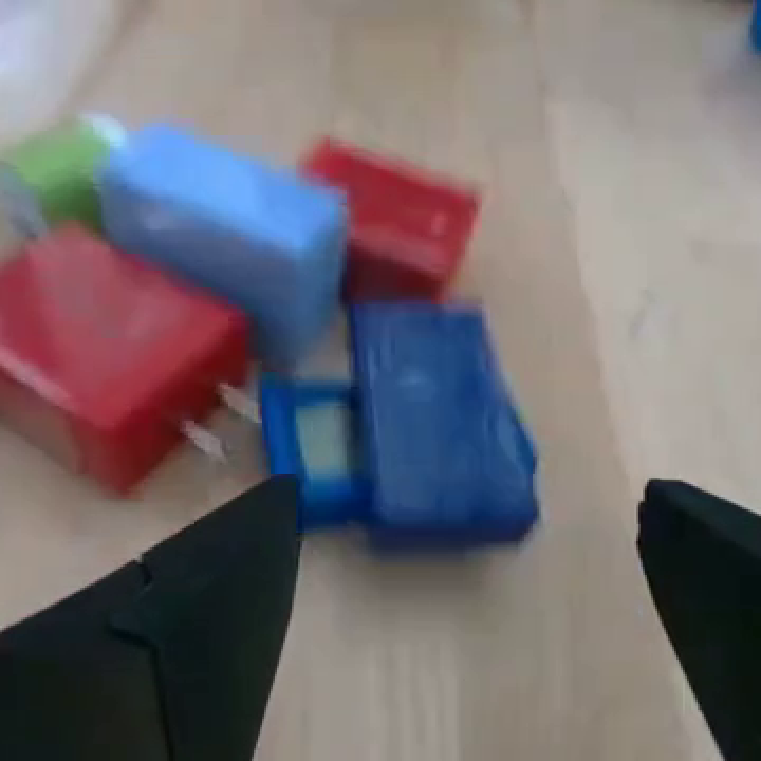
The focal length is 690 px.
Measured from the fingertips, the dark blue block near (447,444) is 3.6 cm away.
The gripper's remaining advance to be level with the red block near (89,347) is 4.7 cm.
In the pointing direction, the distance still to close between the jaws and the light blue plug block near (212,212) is 6.8 cm.
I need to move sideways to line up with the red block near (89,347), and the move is 7.9 cm left.
